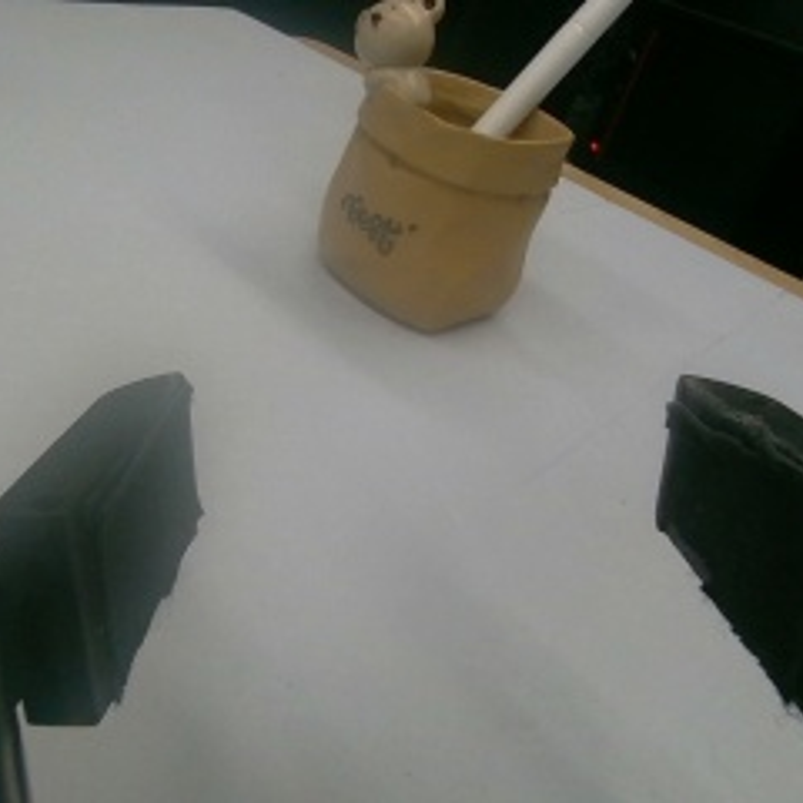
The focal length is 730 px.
How wide is the small tan sack-shaped holder at pixel (436,192), for grasping purposes?
Answer: 7.5 cm
Tell me how far into the scene the small tan sack-shaped holder at pixel (436,192) sits, measured from the camera.
Answer: 24.7 cm
Give me the range from the camera to the white pen at pixel (516,98).
Answer: 25.9 cm
